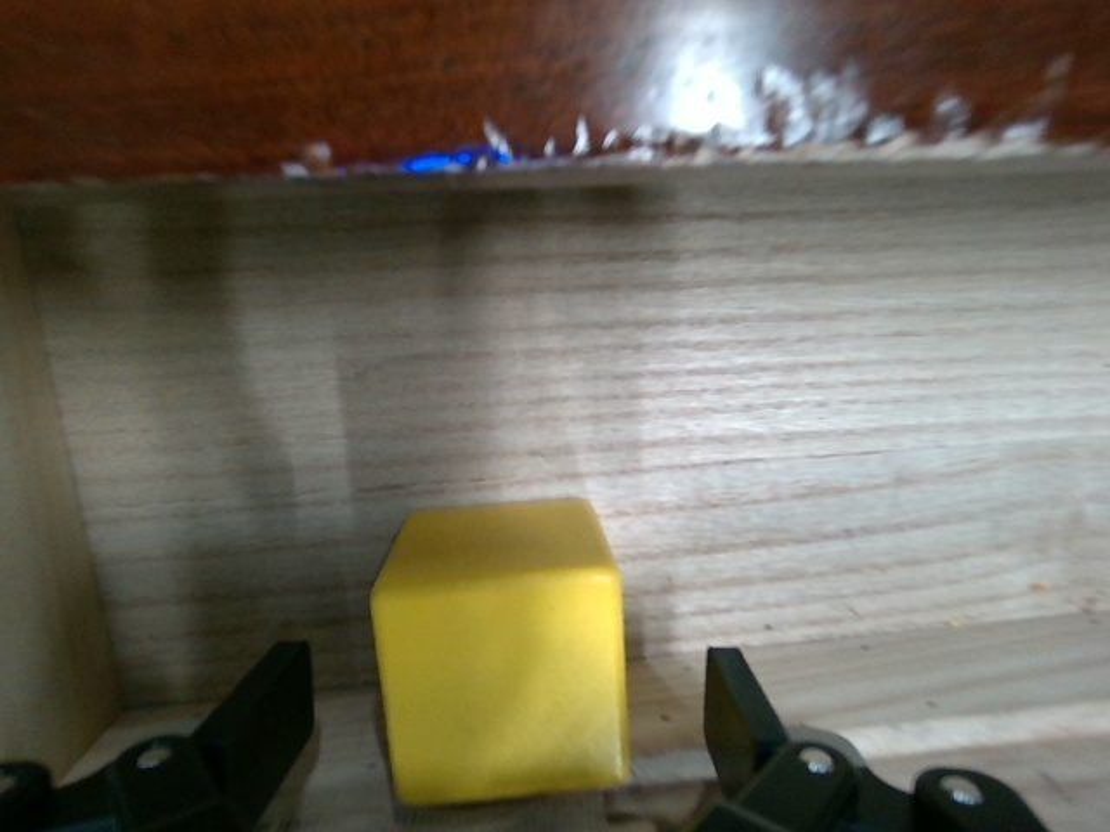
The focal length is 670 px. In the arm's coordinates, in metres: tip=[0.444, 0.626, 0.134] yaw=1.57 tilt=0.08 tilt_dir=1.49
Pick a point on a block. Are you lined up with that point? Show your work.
Block: pixel (502, 652)
Where the gripper would land: (515, 662)
Offset right in the image ≈ -0.003 m
Offset up in the image ≈ 0.017 m
Image right, in the arm's axes = (cos(yaw), sin(yaw)) = (cos(1.57), sin(1.57)) = (0.001, 1.000)
Image up, in the arm's axes = (-sin(yaw), cos(yaw)) = (-1.000, 0.001)
Move = offset right × image right + offset up × image up = -0.003 × (0.001, 1.000) + 0.017 × (-1.000, 0.001) = (-0.017, -0.003) m
Target = tip + move = (0.444, 0.626) + (-0.017, -0.003) = (0.427, 0.623) m
Distance to move = √((-0.017)² + (-0.003)²) = 0.017 m
Lined up (within 0.02 m)? 0.017 < 0.02, so yes
